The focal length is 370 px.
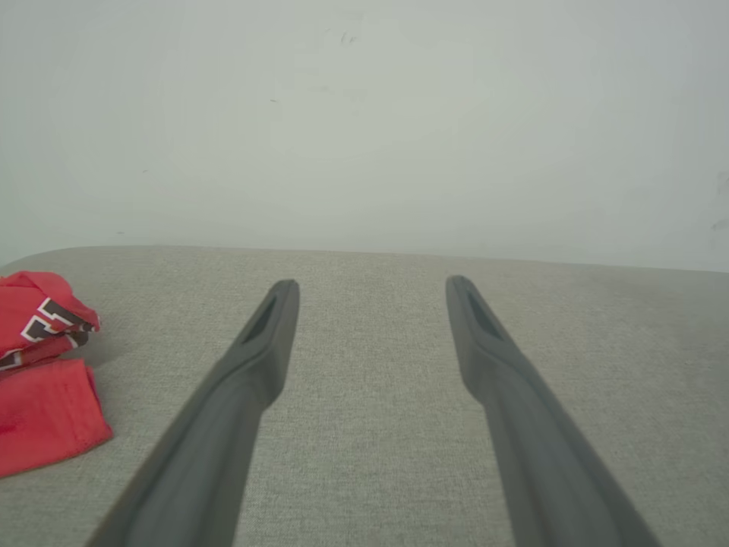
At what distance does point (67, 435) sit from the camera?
0.733 feet

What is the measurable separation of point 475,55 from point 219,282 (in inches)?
18.89

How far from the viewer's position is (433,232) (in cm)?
66.7

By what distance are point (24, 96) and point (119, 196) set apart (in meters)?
0.185

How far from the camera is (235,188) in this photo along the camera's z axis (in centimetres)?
62.2

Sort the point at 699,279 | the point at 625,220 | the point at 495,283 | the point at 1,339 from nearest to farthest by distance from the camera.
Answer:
the point at 1,339 → the point at 495,283 → the point at 699,279 → the point at 625,220

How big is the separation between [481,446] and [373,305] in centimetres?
16.8

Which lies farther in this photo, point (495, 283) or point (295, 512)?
point (495, 283)

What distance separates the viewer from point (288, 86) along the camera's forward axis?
549mm

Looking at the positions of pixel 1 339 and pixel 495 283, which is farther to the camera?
pixel 495 283

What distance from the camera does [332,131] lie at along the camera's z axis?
22.84 inches

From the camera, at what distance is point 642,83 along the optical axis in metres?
0.549

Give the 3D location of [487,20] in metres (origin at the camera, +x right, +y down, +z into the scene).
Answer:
(0.178, -0.367, 0.509)

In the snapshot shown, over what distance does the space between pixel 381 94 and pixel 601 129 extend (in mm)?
373

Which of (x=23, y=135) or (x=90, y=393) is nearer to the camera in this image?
(x=90, y=393)

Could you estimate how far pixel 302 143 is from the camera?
58.9cm

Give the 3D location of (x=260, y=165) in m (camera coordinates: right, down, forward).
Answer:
(-0.168, -0.175, 0.605)

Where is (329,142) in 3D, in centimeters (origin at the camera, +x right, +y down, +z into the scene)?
(-5.6, -20.9, 58.8)

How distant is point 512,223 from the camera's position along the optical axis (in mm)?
664

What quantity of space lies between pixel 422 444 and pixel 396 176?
18.43 inches

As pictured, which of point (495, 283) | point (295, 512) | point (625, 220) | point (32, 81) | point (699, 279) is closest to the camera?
point (295, 512)

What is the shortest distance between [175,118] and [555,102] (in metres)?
0.594

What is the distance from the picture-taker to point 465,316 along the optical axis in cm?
8.7
